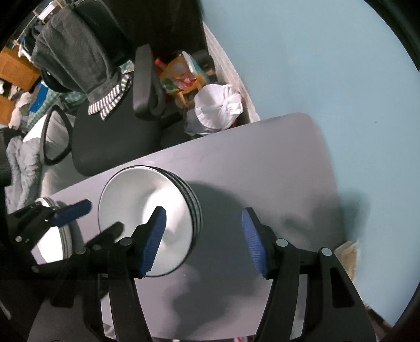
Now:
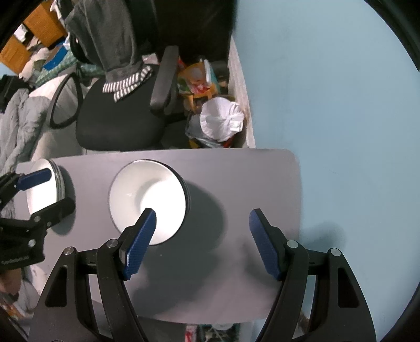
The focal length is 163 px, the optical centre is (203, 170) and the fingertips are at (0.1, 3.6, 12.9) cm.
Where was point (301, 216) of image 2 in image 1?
[333, 178]
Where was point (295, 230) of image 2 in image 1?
[326, 195]
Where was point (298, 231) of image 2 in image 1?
[333, 194]
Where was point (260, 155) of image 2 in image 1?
[268, 126]
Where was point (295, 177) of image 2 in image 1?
[317, 140]
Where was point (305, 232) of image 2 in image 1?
[340, 195]
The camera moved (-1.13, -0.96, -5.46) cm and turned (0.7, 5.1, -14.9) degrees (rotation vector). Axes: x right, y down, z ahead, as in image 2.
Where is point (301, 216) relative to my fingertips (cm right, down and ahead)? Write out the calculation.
In image 1: (333, 178)
Lens distortion: too large to triangulate
Depth by eye ≈ 25.7 cm
Right of the camera ≈ 18.4 cm
Down from the camera ≈ 8.7 cm
From the fingertips = (right, down, depth) − fingertips = (18.4, 8.7, 25.7) − (0.1, 3.6, 12.9) = (18.3, 5.1, 12.8) cm
Would the fingertips close on that exact spot? no
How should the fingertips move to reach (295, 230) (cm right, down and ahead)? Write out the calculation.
In image 1: (326, 195)
Lens distortion: too large to triangulate
Depth by eye ≈ 25.4 cm
Right of the camera ≈ 17.2 cm
Down from the camera ≈ 11.2 cm
From the fingertips = (right, down, depth) − fingertips = (17.2, 11.2, 25.4) − (0.1, 3.6, 12.9) = (17.1, 7.6, 12.5) cm
Would the fingertips close on that exact spot? no
